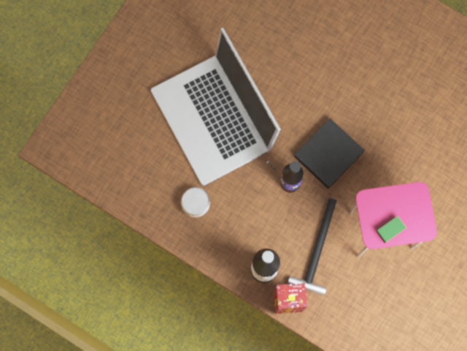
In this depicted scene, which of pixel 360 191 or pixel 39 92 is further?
pixel 39 92

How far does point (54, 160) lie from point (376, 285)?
3.357 feet

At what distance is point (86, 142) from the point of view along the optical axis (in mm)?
3002

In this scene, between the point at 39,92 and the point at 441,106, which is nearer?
the point at 441,106

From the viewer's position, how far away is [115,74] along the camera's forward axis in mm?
3047

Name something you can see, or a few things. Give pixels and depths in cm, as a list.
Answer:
- block (391,229): 264.7 cm
- laptop (217,113): 301.0 cm

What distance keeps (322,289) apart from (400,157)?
0.47 m

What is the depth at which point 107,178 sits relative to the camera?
9.777 ft

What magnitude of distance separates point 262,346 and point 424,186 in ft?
3.91

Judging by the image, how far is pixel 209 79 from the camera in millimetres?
3032

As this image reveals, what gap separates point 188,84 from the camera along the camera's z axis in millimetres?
3028

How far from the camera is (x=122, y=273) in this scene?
145.68 inches

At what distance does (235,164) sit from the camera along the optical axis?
297.9 cm

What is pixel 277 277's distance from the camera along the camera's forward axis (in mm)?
2922

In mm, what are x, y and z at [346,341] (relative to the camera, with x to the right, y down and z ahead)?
(326, 479, 2884)

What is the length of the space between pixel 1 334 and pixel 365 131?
156.9 cm

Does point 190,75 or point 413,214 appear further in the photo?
point 190,75

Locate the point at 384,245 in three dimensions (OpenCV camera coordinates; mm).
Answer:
(404, 186, 2666)
